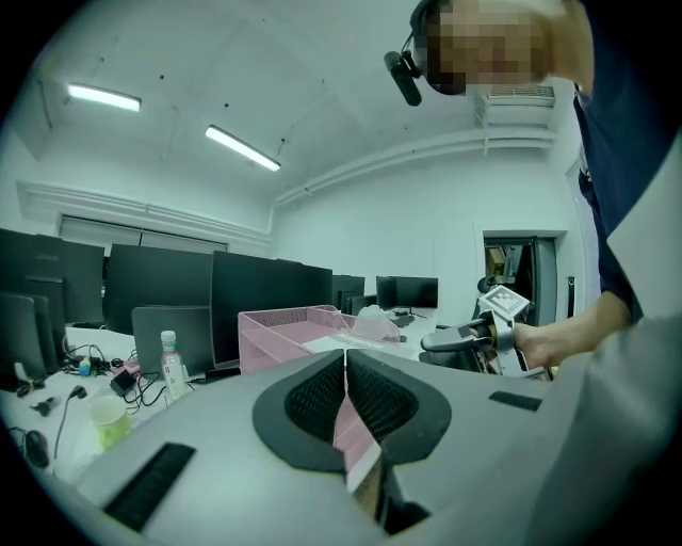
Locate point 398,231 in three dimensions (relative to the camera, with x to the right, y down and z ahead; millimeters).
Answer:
(760, -556, 2082)

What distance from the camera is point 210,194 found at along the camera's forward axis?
2.27 m

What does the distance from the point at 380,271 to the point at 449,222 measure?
108.3 centimetres

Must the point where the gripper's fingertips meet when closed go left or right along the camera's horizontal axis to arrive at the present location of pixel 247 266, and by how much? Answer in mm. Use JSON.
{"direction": "left", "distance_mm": 282}

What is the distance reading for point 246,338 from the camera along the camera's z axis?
1.004ft

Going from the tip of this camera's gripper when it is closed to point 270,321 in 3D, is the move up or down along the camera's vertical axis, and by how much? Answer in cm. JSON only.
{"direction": "down", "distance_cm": 7.8}

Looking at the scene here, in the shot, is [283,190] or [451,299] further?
[283,190]

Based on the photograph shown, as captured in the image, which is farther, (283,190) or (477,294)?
(283,190)

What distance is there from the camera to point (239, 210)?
2.79 meters

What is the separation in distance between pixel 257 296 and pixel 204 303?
32.4 cm

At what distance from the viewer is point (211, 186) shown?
225.2 centimetres

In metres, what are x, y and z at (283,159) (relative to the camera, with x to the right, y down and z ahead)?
(-1.049, -2.056, 2.467)

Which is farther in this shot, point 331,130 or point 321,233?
point 321,233

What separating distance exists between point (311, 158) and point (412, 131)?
1.75 m

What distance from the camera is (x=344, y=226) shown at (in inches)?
101.73

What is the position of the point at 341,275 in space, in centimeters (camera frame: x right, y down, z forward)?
(-0.4, 2.5, 141.6)

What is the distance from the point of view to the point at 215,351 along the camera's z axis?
325mm

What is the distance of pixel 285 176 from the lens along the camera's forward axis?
2899 mm

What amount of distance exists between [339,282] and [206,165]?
10.429 feet

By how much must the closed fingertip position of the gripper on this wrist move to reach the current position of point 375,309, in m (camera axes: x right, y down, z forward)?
(0.202, 0.178, 0.869)

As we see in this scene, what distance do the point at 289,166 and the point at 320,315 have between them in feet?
10.48

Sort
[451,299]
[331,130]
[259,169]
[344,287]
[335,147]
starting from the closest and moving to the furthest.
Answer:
[344,287]
[451,299]
[331,130]
[335,147]
[259,169]

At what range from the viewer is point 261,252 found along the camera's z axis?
3430 mm

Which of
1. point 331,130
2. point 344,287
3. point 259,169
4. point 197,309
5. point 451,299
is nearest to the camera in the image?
point 197,309

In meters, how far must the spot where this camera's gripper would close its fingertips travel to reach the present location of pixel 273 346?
0.19

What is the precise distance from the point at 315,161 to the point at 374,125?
124.7 cm

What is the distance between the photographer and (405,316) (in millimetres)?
1664
